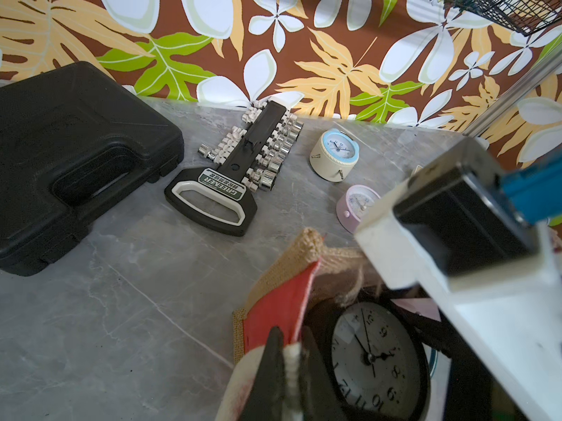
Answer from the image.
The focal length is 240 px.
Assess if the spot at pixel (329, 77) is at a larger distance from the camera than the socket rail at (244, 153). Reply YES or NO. YES
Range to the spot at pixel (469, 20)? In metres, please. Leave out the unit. 0.463
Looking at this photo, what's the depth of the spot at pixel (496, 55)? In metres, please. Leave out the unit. 0.547
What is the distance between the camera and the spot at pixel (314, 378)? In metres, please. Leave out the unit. 0.068
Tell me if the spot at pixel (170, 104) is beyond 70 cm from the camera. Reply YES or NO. NO
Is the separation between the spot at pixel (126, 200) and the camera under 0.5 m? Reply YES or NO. YES
